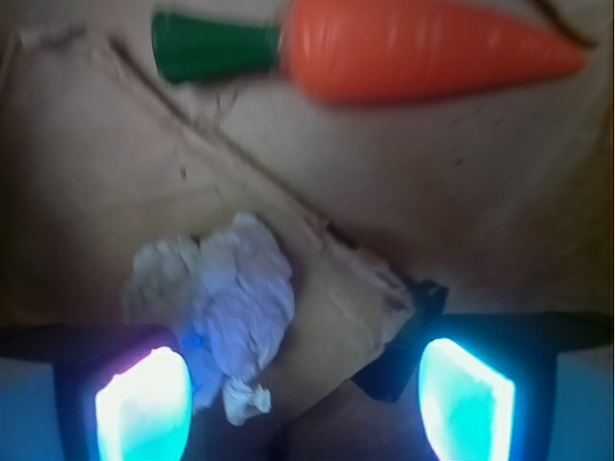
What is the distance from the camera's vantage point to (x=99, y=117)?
103 mm

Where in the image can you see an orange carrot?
(423, 49)

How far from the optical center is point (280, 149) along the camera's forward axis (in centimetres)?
11.2

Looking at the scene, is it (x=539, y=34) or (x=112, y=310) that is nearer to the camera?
(x=539, y=34)

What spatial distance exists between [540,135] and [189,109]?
0.12 m

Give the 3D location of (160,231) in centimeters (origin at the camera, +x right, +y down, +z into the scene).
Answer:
(-4.7, -0.1, 11.4)

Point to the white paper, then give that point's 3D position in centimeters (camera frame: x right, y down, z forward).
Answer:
(216, 303), at (-2.1, 1.9, 8.9)

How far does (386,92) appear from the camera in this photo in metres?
0.09

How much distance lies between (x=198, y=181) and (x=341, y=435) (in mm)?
121

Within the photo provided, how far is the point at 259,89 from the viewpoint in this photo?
106 millimetres

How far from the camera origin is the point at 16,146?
102mm

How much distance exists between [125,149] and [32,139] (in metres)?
0.03

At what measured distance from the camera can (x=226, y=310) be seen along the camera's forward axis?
88mm

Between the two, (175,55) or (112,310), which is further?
(112,310)

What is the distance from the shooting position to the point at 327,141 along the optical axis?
0.365 feet

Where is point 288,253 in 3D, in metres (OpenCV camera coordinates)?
(-0.001, 0.007, 0.114)

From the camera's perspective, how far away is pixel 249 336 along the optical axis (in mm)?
88

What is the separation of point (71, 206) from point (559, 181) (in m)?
0.18
